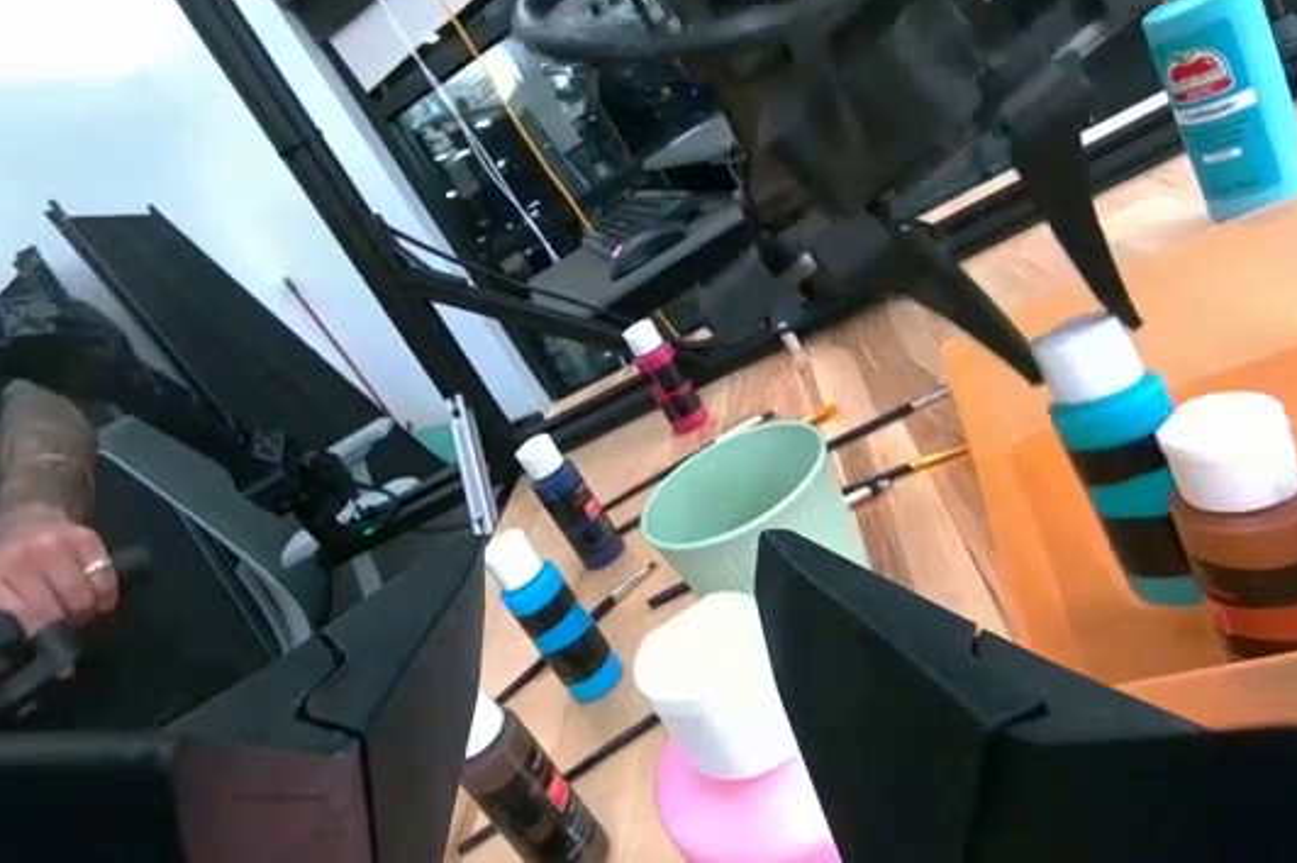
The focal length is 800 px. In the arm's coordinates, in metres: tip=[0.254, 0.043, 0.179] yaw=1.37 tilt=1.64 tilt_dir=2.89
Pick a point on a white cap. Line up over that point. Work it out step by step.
White cap: at (1229, 444)
Going straight down, the gripper lands: below the image
Gap right in the image ≈ 0.134 m
Gap up in the image ≈ 0.099 m
Image right, in the arm's axes = (cos(yaw), sin(yaw)) = (cos(1.37), sin(1.37)) = (0.199, 0.980)
Image up, in the arm's axes = (-sin(yaw), cos(yaw)) = (-0.980, 0.199)
Move = gap right × image right + gap up × image up = 0.134 × (0.199, 0.980) + 0.099 × (-0.980, 0.199) = (-0.070, 0.151) m
Target = tip + move = (0.254, 0.043) + (-0.070, 0.151) = (0.184, 0.194) m
Length of the move = √((-0.070)² + 0.151²) = 0.166 m
Lined up to begin with (within 0.02 m)? 0.166 ≥ 0.02, so no
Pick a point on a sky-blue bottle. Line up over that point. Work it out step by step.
Sky-blue bottle: at (1110, 410)
Going straight down, the gripper lands: below the image
Gap right in the image ≈ 0.131 m
Gap up in the image ≈ 0.144 m
Image right, in the arm's axes = (cos(yaw), sin(yaw)) = (cos(1.37), sin(1.37)) = (0.199, 0.980)
Image up, in the arm's axes = (-sin(yaw), cos(yaw)) = (-0.980, 0.199)
Move = gap right × image right + gap up × image up = 0.131 × (0.199, 0.980) + 0.144 × (-0.980, 0.199) = (-0.115, 0.157) m
Target = tip + move = (0.254, 0.043) + (-0.115, 0.157) = (0.139, 0.200) m
Length of the move = √((-0.115)² + 0.157²) = 0.195 m
Lined up to begin with (within 0.02 m)? 0.195 ≥ 0.02, so no
